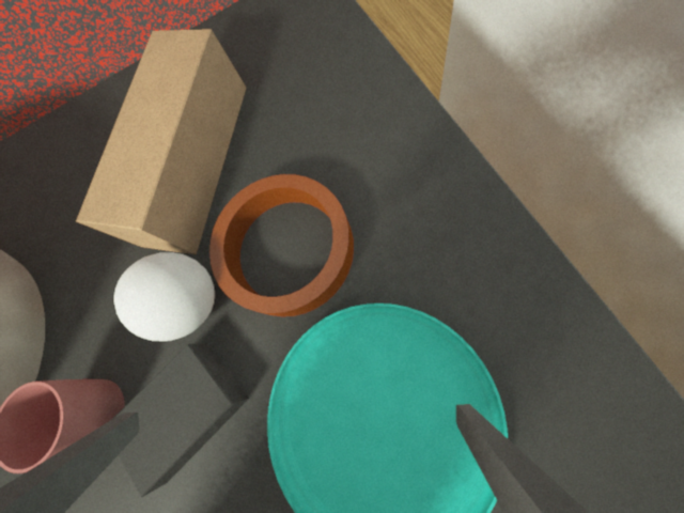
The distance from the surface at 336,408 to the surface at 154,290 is 0.128 metres.
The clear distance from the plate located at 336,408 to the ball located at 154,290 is 0.059 metres.
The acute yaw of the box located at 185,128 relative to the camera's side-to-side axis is 79°.
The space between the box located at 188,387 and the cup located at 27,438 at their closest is 0.005 metres.
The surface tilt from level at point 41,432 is 87°.
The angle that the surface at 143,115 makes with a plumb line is 90°.
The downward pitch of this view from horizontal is 71°.
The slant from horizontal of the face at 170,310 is 50°.
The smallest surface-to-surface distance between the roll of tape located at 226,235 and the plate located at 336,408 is 0.011 metres.
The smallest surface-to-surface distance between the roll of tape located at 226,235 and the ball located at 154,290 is 0.004 metres.
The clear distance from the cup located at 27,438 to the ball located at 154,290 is 0.048 metres.
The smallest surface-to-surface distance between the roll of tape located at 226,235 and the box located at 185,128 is 0.025 metres.
